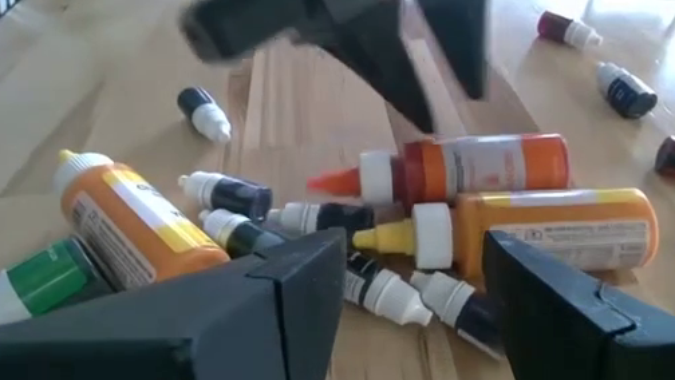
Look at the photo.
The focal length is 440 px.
The camera is separated from pixel (x=332, y=177) by 21.1 cm.
Of pixel (x=224, y=133) and pixel (x=170, y=228), the one sitting further away is pixel (x=224, y=133).
From pixel (x=654, y=281) to pixel (x=332, y=177) it is 15.0 cm.
In this image, the depth of pixel (x=90, y=210) is roughly 18.9 cm.
Measured from the camera, pixel (x=422, y=121) is 20.7 cm away.
From the lens, pixel (x=398, y=189) is about 19.6 cm away.
